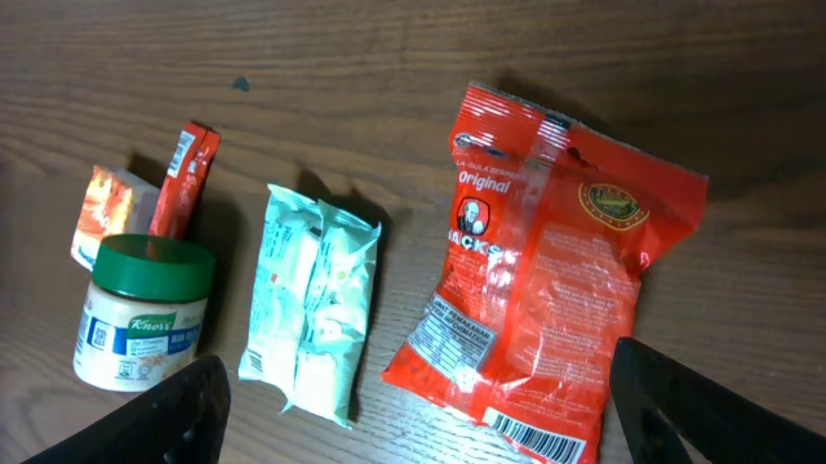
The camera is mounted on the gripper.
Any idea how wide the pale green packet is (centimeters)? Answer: 6.8 centimetres
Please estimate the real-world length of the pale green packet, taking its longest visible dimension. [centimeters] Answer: 11.8 centimetres
